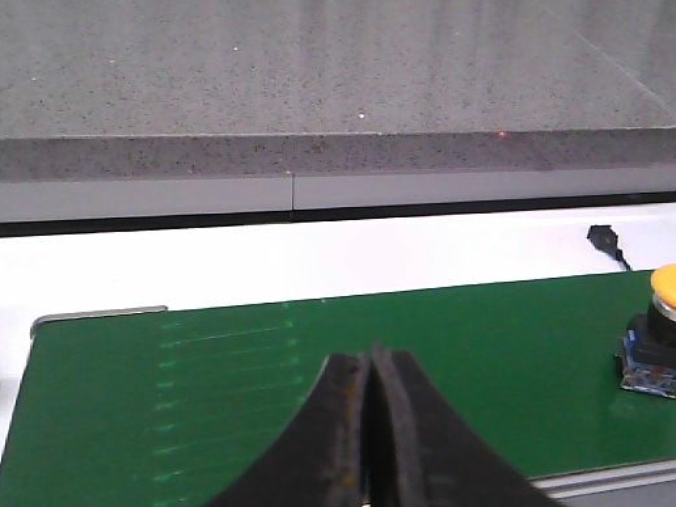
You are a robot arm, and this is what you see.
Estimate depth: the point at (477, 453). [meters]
Roughly 0.08 meters.
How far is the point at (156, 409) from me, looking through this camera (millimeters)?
Roughly 351 millimeters.
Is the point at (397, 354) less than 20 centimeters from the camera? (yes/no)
Yes.
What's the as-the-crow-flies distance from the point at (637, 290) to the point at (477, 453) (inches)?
Roughly 16 inches.
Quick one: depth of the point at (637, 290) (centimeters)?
Roughly 44 centimeters.
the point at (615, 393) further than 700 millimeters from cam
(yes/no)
No.
